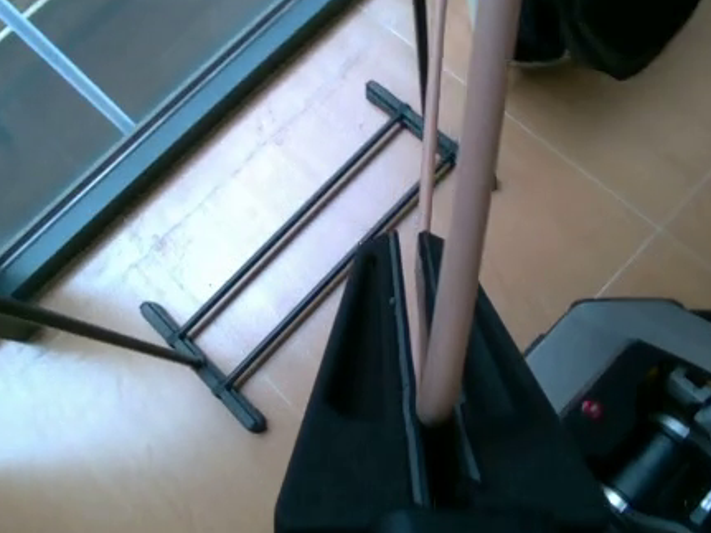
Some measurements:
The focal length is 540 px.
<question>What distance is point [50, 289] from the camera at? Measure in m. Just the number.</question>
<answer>1.3</answer>
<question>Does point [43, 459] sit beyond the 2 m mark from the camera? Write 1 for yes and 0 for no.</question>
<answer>0</answer>
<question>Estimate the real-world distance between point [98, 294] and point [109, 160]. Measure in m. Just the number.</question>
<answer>0.3</answer>
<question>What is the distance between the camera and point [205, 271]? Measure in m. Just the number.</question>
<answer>1.2</answer>
